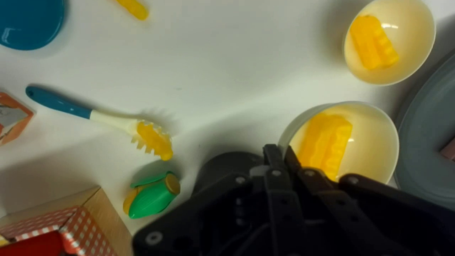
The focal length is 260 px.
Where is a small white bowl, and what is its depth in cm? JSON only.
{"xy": [373, 156], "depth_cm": 18.1}
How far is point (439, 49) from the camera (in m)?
0.28
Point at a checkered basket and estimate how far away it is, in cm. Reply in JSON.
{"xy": [89, 231], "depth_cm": 27.2}
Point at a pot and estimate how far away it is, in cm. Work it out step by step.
Location: (227, 164)
Edges: (196, 178), (258, 155)
Apparent span = √((258 - 196)² + (178 - 155)²) = 66 px
Actual span ≈ 7.7 cm
Distance = focal length · actual span / apparent span = 260 · 7.7 / 66 = 30.3 cm
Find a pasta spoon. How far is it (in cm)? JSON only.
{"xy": [58, 101], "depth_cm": 28.2}
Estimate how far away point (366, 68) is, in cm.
26.7
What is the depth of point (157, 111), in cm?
30.0
